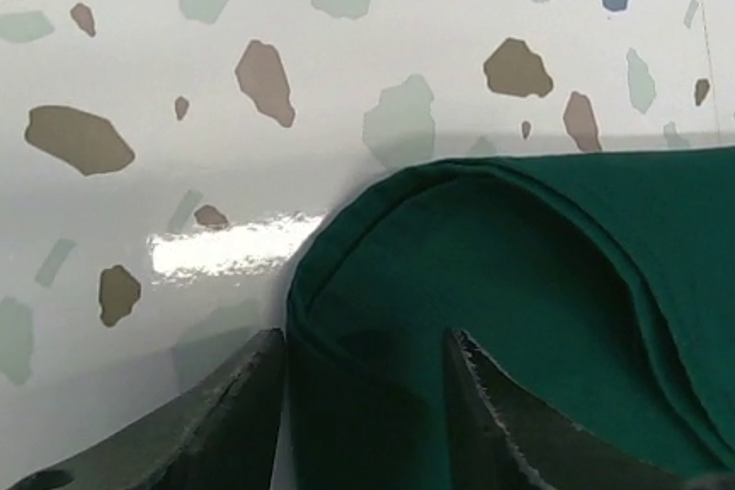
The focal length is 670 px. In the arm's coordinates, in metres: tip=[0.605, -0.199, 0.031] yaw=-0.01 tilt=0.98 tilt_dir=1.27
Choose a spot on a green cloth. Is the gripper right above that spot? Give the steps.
Green cloth: at (698, 301)
Going straight down, the gripper lands at: (351, 333)
Gap right in the image ≈ 0.110 m
Gap up in the image ≈ 0.007 m
Image right, in the arm's axes = (cos(yaw), sin(yaw)) = (cos(-0.01), sin(-0.01)) = (1.000, -0.010)
Image up, in the arm's axes = (-sin(yaw), cos(yaw)) = (0.010, 1.000)
Move = gap right · image right + gap up · image up = 0.110 · (1.000, -0.010) + 0.007 · (0.010, 1.000) = (0.110, 0.006) m
Goal = tip + move = (0.605, -0.199) + (0.110, 0.006) = (0.715, -0.193) m
Distance to move = √(0.110² + 0.006²) = 0.110 m
Lined up (within 0.02 m)? 0.110 ≥ 0.02, so no
